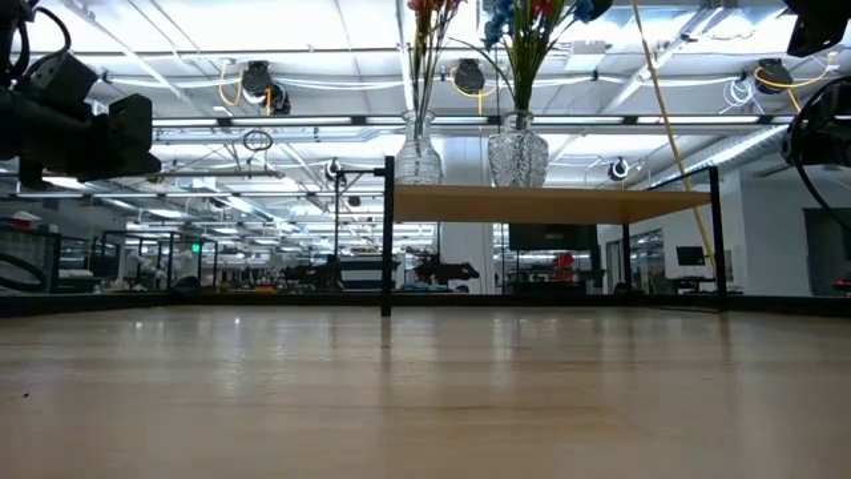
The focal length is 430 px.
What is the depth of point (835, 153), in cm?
53.0
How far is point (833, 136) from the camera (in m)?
0.53
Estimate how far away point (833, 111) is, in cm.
52.3
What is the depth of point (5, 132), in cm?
36.8
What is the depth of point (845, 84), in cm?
50.7
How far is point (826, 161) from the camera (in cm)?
54.8
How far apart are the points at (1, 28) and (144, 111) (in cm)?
11.3
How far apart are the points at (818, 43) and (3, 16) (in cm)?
68.5
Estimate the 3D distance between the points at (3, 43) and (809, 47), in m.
0.69
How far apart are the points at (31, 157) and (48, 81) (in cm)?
7.3
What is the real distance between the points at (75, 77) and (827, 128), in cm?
86.3
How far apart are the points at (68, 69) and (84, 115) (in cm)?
4.4
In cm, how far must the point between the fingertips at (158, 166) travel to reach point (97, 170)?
6.5
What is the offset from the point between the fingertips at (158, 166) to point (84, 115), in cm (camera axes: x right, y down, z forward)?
-1.3, -3.4, -9.7
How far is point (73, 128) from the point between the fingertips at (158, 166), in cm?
11.0
